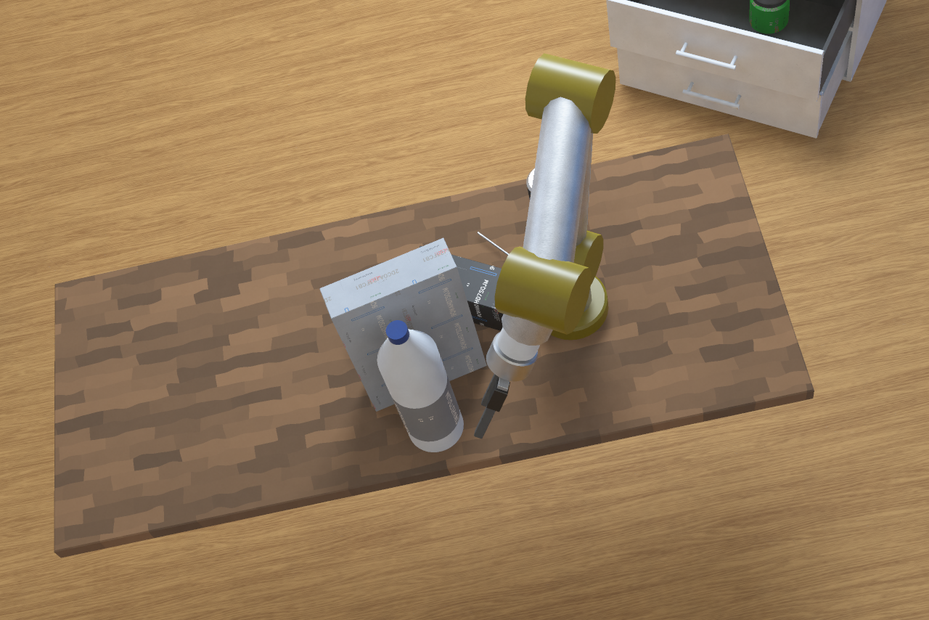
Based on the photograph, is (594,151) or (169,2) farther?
(169,2)

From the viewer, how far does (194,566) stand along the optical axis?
275.5 centimetres

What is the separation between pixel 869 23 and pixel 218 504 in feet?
6.24

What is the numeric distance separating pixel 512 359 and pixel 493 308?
33.8cm

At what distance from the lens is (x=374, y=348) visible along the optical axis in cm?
197.8

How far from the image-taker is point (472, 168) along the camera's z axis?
315.2 cm

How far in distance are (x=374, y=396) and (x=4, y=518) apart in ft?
3.93

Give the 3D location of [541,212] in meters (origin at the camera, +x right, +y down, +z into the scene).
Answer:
(0.099, -0.126, 1.730)

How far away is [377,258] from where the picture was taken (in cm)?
227.8

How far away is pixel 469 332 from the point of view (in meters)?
2.04

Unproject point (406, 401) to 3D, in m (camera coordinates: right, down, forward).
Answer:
(-0.083, 0.132, 1.932)

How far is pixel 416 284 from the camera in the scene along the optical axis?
188.6cm

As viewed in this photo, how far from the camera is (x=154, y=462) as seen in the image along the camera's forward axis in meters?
2.15

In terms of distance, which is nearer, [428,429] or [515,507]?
[428,429]

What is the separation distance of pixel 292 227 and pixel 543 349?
1.16 metres

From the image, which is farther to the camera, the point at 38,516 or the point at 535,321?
the point at 38,516

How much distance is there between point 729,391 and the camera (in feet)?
6.74
